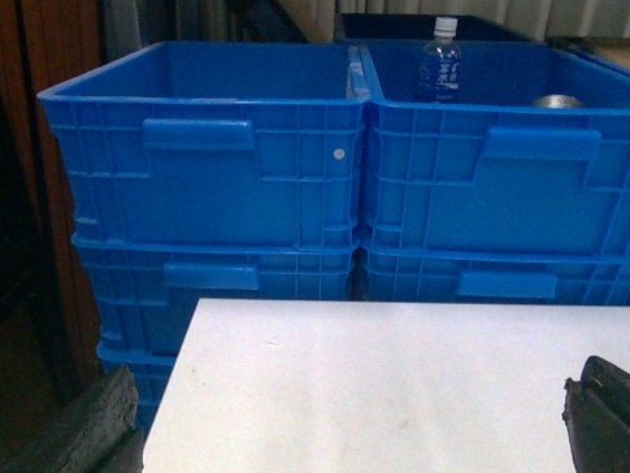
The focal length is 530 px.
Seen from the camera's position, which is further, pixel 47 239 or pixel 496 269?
pixel 47 239

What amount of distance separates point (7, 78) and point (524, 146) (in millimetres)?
810

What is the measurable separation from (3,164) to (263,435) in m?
0.754

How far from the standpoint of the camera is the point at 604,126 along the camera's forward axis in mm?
488

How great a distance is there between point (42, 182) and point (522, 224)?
809mm

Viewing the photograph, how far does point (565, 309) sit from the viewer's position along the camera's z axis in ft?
1.825

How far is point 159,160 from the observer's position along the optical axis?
1.681ft

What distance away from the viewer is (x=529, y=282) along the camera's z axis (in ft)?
1.825

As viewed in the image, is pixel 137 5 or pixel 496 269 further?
pixel 137 5

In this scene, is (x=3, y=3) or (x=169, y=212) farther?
(x=3, y=3)

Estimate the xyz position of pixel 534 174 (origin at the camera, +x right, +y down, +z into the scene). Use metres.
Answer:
(0.213, -0.060, 0.514)

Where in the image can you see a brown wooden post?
(27, 138)

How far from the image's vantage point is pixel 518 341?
1.672ft

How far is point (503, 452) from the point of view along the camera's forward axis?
0.388 m

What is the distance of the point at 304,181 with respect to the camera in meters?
0.522

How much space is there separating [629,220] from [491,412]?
0.262 metres

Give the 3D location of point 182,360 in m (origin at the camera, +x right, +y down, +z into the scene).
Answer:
(-0.122, 0.115, 0.477)

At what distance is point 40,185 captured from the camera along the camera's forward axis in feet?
3.070
